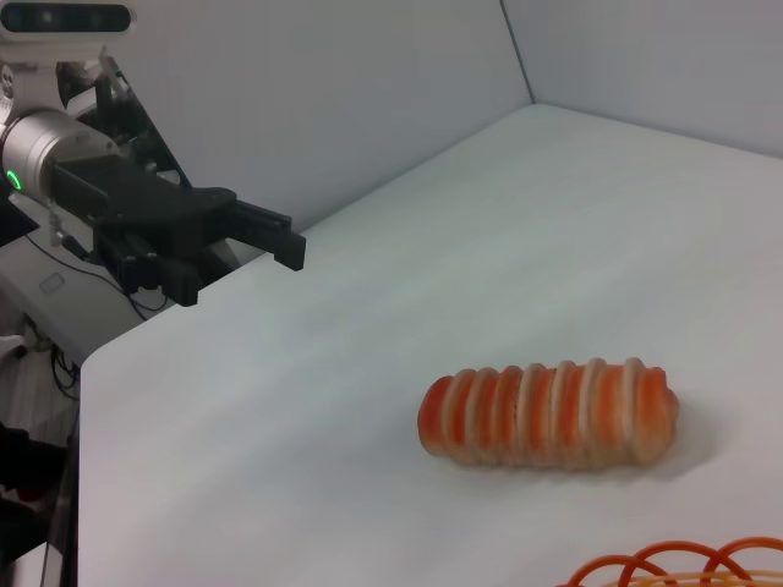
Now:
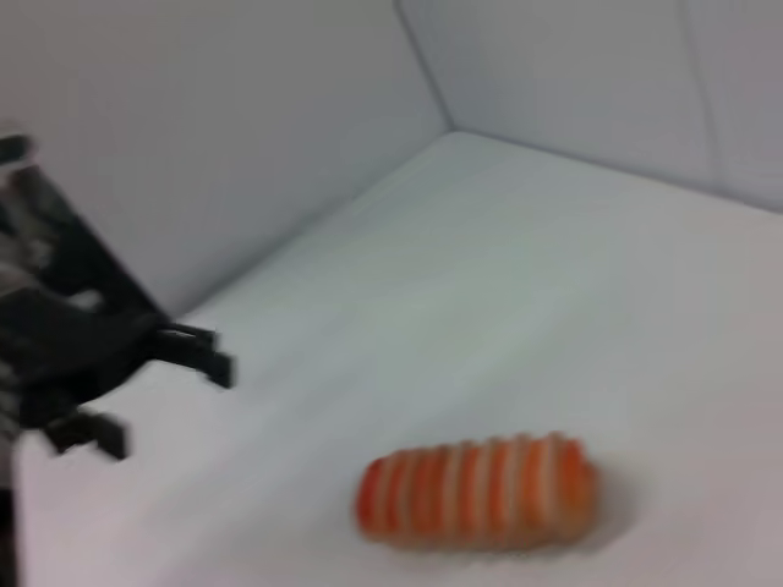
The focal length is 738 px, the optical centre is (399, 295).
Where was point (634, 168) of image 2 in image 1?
[728, 135]
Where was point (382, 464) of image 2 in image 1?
[450, 380]
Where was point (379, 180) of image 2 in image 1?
[457, 147]
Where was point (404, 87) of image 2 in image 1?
[491, 55]
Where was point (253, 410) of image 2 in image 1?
[316, 343]
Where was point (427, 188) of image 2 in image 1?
[506, 154]
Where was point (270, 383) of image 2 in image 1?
[335, 320]
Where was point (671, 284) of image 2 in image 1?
[765, 238]
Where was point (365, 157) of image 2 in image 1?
[445, 122]
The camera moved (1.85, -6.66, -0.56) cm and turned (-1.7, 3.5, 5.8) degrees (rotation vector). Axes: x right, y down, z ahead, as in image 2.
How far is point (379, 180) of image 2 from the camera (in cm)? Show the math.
Same point in image 1: (457, 147)
Lens distortion: small
Corrected for the turn = (457, 147) rotated by (1.7, -3.5, -5.8) degrees = (396, 122)
Disparity in y = 122 - 180 = -58 px
Pixels from centre = 122 - 295 = -173 px
Depth = (focal length * move down - pixels from centre * move ahead) / disparity = (738 * (-6.66) - (-173) * (-0.56)) / (-58) = (-4915.08 - 96.88) / (-58) = -5011.96 / (-58) = 86.4 cm
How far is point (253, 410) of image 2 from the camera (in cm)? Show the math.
Same point in image 1: (316, 343)
Lens distortion: small
Corrected for the turn = (316, 343) rotated by (1.7, -3.5, -5.8) degrees = (274, 332)
Disparity in y = 332 - 410 = -78 px
Pixels from centre = 332 - 295 = 37 px
Depth = (focal length * move down - pixels from centre * move ahead) / disparity = (738 * (-6.66) - 37 * (-0.56)) / (-78) = (-4915.08 - (-20.72)) / (-78) = -4894.36 / (-78) = 62.7 cm
